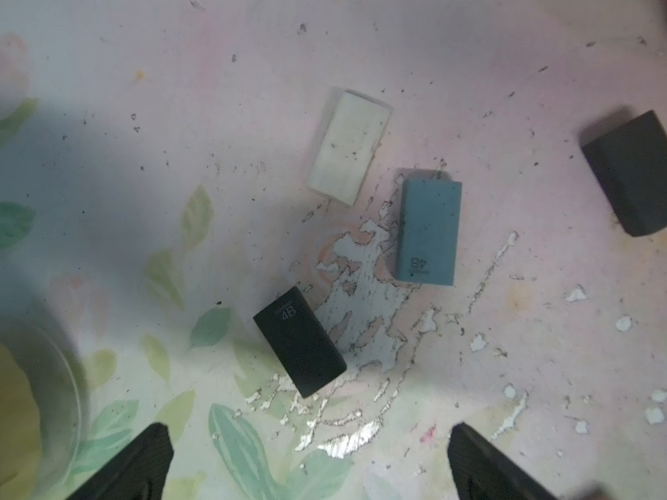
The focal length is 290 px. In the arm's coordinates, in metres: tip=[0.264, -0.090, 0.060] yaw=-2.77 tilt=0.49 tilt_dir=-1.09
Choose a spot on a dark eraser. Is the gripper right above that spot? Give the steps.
Dark eraser: pixel (301, 343)
Going straight down, the gripper lands at: (318, 371)
Offset right in the picture: about -0.008 m
Offset up in the picture: about 0.012 m
Picture right, in the arm's axes = (cos(yaw), sin(yaw)) = (cos(-2.77), sin(-2.77)) = (-0.932, -0.363)
Picture up, in the arm's axes = (-sin(yaw), cos(yaw)) = (0.363, -0.932)
Move = offset right * picture right + offset up * picture up = -0.008 * (-0.932, -0.363) + 0.012 * (0.363, -0.932) = (0.012, -0.008) m
Target = tip + move = (0.264, -0.090) + (0.012, -0.008) = (0.276, -0.098) m
Length of the move = sqrt(0.012^2 + (-0.008)^2) = 0.014 m
Lined up (within 0.02 m)? 0.014 < 0.02, so yes
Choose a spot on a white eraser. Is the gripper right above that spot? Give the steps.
White eraser: pixel (359, 117)
Going straight down, the gripper lands at: (318, 371)
Offset right in the picture: about 0.020 m
Offset up in the picture: about 0.109 m
Picture right, in the arm's axes = (cos(yaw), sin(yaw)) = (cos(-2.77), sin(-2.77)) = (-0.932, -0.363)
Picture up, in the arm's axes = (-sin(yaw), cos(yaw)) = (0.363, -0.932)
Move = offset right * picture right + offset up * picture up = 0.020 * (-0.932, -0.363) + 0.109 * (0.363, -0.932) = (0.021, -0.109) m
Target = tip + move = (0.264, -0.090) + (0.021, -0.109) = (0.285, -0.199) m
Length of the move = sqrt(0.021^2 + (-0.109)^2) = 0.111 m
Lined up (within 0.02 m)? 0.111 >= 0.02, so no
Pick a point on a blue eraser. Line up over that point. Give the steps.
Blue eraser: pixel (429, 224)
Going straight down, the gripper lands at: (318, 371)
Offset right in the picture: about 0.050 m
Offset up in the picture: about 0.062 m
Picture right, in the arm's axes = (cos(yaw), sin(yaw)) = (cos(-2.77), sin(-2.77)) = (-0.932, -0.363)
Picture up, in the arm's axes = (-sin(yaw), cos(yaw)) = (0.363, -0.932)
Move = offset right * picture right + offset up * picture up = 0.050 * (-0.932, -0.363) + 0.062 * (0.363, -0.932) = (-0.024, -0.076) m
Target = tip + move = (0.264, -0.090) + (-0.024, -0.076) = (0.240, -0.166) m
Length of the move = sqrt((-0.024)^2 + (-0.076)^2) = 0.080 m
Lined up already (within 0.02 m)? 0.080 >= 0.02, so no
